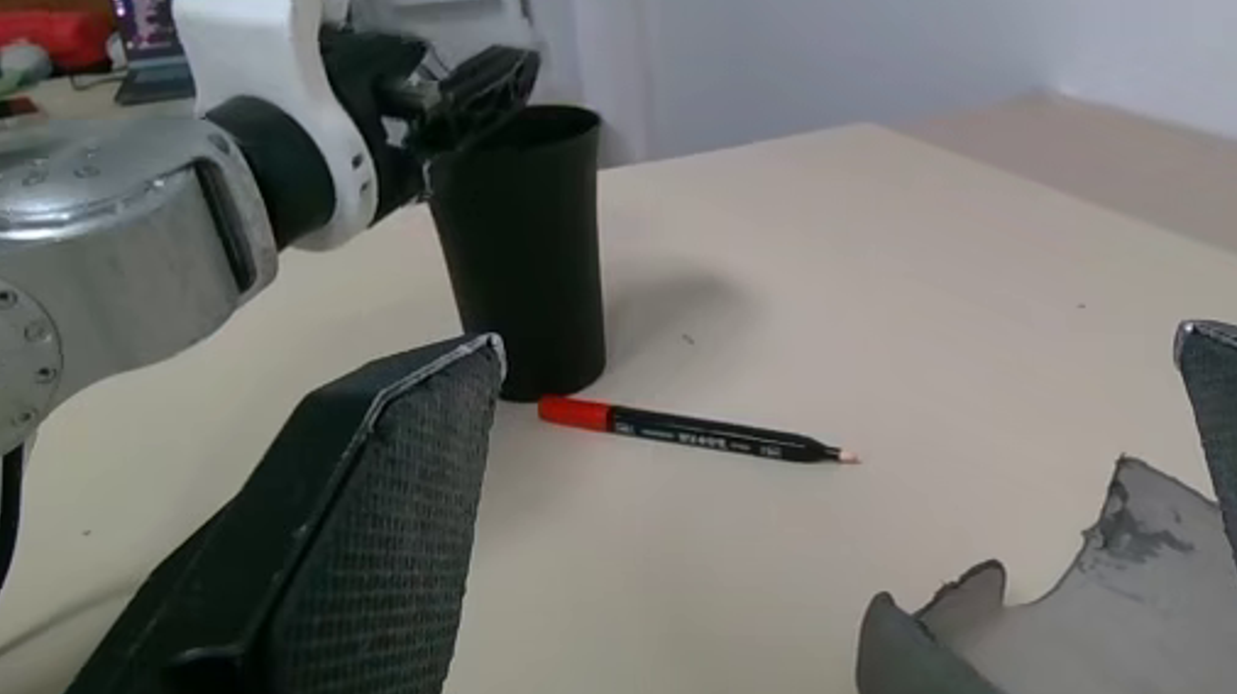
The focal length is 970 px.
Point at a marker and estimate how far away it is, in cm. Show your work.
Pixel: (583, 414)
Edge pixels: (538, 407), (859, 458)
Size in the image = sqrt((859 - 538)^2 + (458 - 407)^2) = 325 px
Actual size ≈ 14.1 cm
Distance from the camera = focal length * actual size / size in the image = 970 * 14.1 / 325 = 42.1 cm
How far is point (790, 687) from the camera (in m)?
0.28
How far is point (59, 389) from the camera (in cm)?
23.7
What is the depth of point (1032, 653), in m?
0.29
